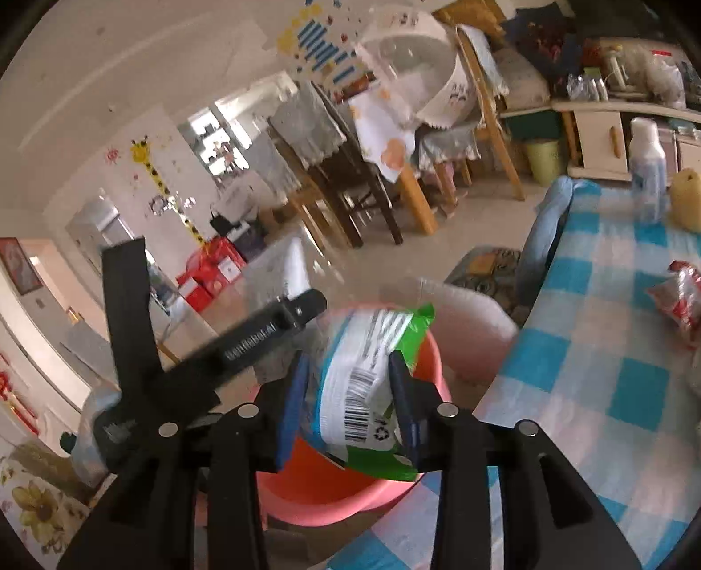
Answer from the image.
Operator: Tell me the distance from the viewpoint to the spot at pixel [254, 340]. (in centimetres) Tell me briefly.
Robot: Approximately 12 centimetres.
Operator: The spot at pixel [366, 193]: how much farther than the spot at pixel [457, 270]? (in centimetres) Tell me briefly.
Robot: The spot at pixel [366, 193] is 82 centimetres farther back.
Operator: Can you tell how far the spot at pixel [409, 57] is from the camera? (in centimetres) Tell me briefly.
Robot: It's 106 centimetres away.
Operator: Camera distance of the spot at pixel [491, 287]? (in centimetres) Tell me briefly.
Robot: The spot at pixel [491, 287] sits about 53 centimetres away.
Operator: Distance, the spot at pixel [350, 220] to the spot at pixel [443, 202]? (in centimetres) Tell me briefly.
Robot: Roughly 57 centimetres in a straight line.
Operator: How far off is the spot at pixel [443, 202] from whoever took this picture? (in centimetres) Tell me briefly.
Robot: Roughly 151 centimetres from the viewpoint.
